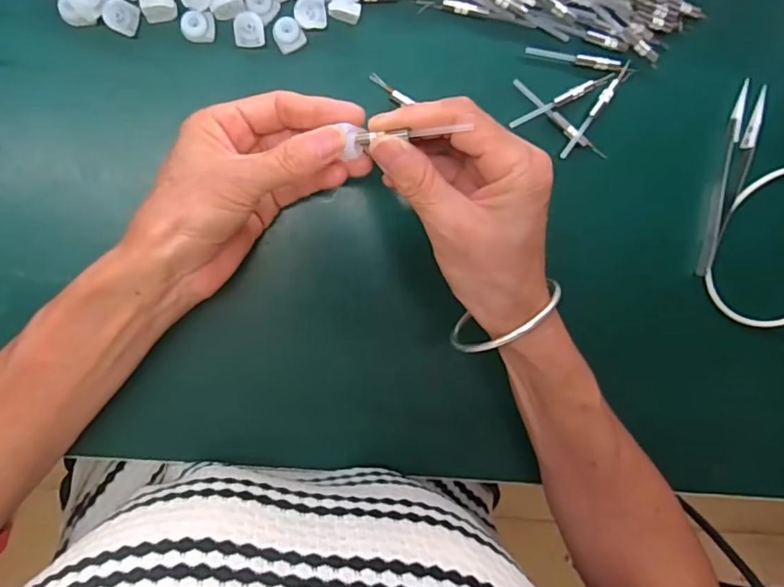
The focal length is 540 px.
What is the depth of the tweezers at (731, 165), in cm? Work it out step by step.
Opposite edges: (749, 78), (704, 275)
Actual span across the line of sight: about 13.0 cm
Span in the image = sqrt((749 - 704)^2 + (275 - 78)^2) = 202 px
Depth = focal length * actual span / span in the image = 540 * 13.0 / 202 = 34.8 cm
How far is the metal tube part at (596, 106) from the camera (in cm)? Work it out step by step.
Opposite edges: (630, 62), (561, 159)
Actual span across the line of sight: about 7.3 cm
Span in the image = sqrt((630 - 561)^2 + (159 - 62)^2) = 119 px
Depth = focal length * actual span / span in the image = 540 * 7.3 / 119 = 33.1 cm
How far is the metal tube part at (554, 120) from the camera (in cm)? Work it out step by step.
Opposite edges: (516, 78), (602, 158)
Actual span across the line of sight: about 7.3 cm
Span in the image = sqrt((602 - 516)^2 + (158 - 78)^2) = 117 px
Depth = focal length * actual span / span in the image = 540 * 7.3 / 117 = 33.7 cm
